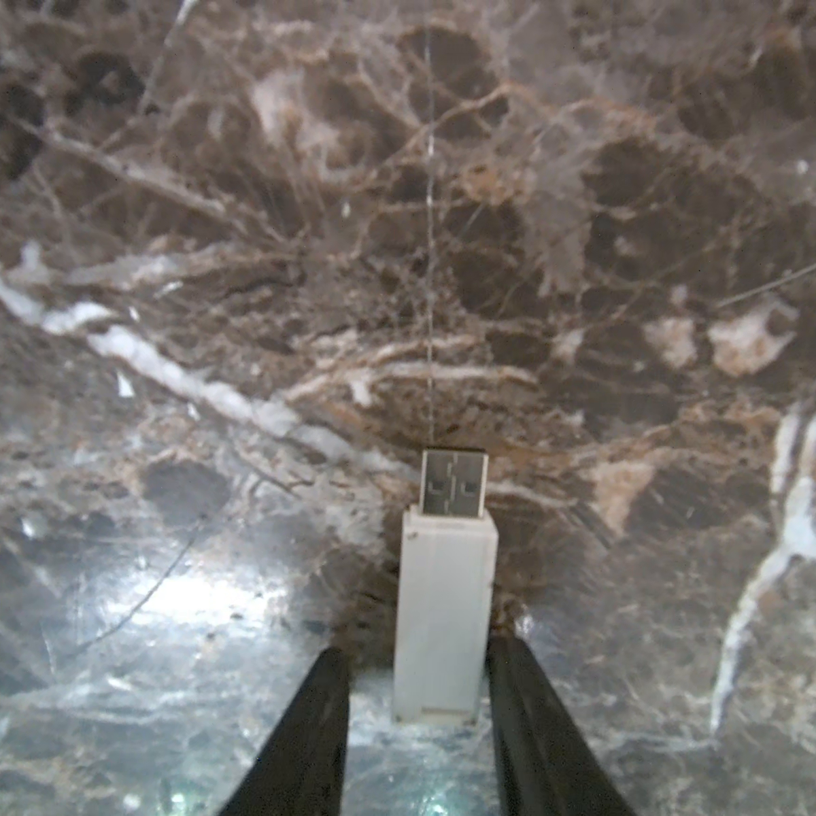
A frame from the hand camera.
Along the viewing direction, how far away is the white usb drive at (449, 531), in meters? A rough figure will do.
0.08

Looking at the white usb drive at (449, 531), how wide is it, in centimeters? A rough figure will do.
2

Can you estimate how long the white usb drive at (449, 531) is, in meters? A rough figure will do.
0.05

